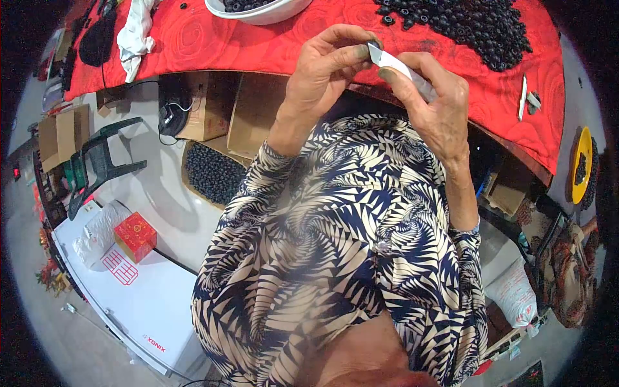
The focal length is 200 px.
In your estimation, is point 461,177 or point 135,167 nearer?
point 461,177

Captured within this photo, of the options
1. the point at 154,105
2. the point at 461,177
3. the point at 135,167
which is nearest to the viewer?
the point at 461,177

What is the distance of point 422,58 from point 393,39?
123 millimetres

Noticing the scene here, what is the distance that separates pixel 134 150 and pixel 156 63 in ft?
3.509

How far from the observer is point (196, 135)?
611 millimetres

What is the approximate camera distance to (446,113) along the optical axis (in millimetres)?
129

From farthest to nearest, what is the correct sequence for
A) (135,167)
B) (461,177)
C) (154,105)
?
(135,167) → (154,105) → (461,177)

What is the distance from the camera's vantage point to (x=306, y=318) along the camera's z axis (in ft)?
0.388

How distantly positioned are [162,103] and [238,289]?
2.589 feet

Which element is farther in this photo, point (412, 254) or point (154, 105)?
point (154, 105)

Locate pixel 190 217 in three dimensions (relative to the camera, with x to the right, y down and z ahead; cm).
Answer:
(-70.9, 11.5, 106.2)

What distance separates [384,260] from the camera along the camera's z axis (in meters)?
0.180

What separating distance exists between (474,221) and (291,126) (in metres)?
0.322

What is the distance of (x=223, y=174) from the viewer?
0.689 metres

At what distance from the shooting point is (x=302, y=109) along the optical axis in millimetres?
210

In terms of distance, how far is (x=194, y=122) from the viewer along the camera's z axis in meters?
0.594

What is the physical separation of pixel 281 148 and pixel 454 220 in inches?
11.95

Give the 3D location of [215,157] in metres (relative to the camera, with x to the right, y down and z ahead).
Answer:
(-0.336, -0.153, 0.672)

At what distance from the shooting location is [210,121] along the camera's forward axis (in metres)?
0.623

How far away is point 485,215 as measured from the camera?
2.504 feet

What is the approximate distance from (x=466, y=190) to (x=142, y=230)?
67.58 inches

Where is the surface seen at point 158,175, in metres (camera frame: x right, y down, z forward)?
(-0.907, -0.142, 0.958)
